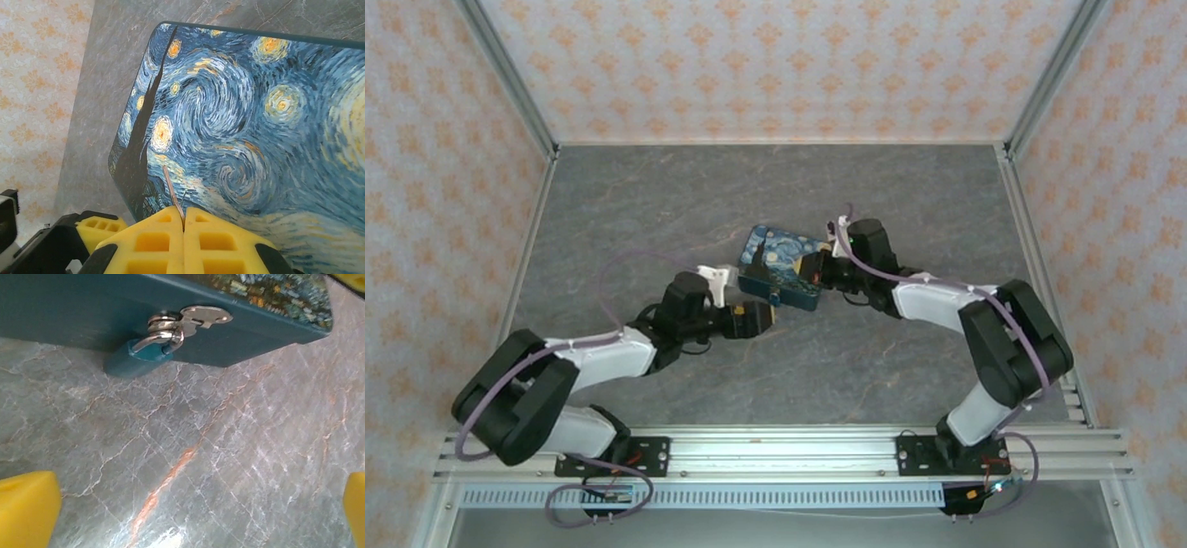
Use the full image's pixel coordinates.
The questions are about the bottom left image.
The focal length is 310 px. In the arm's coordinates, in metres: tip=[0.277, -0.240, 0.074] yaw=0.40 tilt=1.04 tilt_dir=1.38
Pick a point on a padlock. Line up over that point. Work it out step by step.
Padlock: at (140, 358)
Spot straight below the gripper: (105, 486)
Error right in the image ≈ -0.002 m
Error up in the image ≈ 0.053 m
Image right, in the arm's axes = (cos(yaw), sin(yaw)) = (cos(0.40), sin(0.40)) = (0.921, 0.389)
Image up, in the arm's axes = (-sin(yaw), cos(yaw)) = (-0.389, 0.921)
Move = error right · image right + error up · image up = -0.002 · (0.921, 0.389) + 0.053 · (-0.389, 0.921) = (-0.022, 0.048) m
Target = tip + move = (0.277, -0.240) + (-0.022, 0.048) = (0.255, -0.192) m
Length of the move = √((-0.022)² + 0.048²) = 0.053 m
Lined up before moving (within 0.02 m)? 0.053 ≥ 0.02, so no
